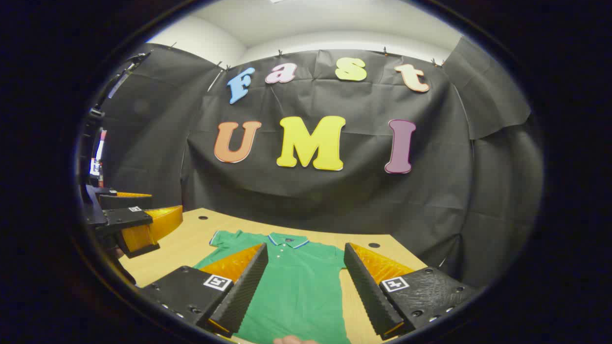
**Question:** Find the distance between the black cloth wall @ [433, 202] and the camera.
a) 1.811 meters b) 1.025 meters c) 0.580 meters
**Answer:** c)

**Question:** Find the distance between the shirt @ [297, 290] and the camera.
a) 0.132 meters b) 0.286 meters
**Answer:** b)

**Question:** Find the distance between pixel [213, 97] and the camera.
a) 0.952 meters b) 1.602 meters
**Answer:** a)

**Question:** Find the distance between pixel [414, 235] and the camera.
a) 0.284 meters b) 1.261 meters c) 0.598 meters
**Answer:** c)

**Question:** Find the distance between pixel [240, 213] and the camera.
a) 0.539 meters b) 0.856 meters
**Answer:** b)

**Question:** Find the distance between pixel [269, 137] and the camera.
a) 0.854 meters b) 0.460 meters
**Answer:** a)

